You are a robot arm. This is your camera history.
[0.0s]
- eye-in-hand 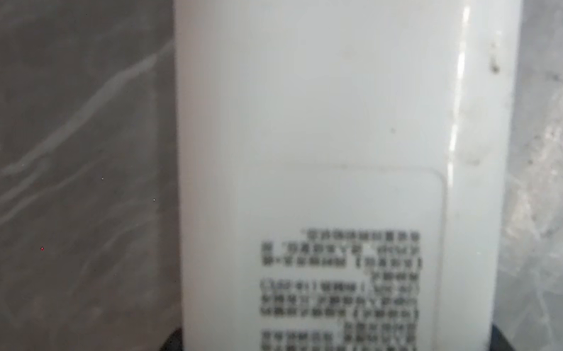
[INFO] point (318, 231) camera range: 75 mm
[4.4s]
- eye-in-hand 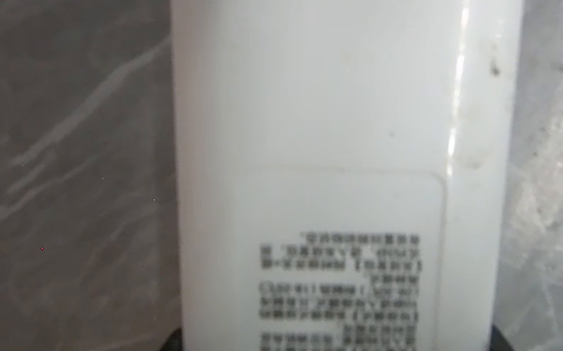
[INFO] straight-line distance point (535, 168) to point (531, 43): 21 mm
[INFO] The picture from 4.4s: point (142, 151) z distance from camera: 100 mm
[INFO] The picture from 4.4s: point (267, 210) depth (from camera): 75 mm
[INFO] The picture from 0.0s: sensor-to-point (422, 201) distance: 72 mm
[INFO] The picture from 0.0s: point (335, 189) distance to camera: 72 mm
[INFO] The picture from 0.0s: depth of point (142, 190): 102 mm
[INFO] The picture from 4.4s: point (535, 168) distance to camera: 83 mm
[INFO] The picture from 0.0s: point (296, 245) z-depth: 76 mm
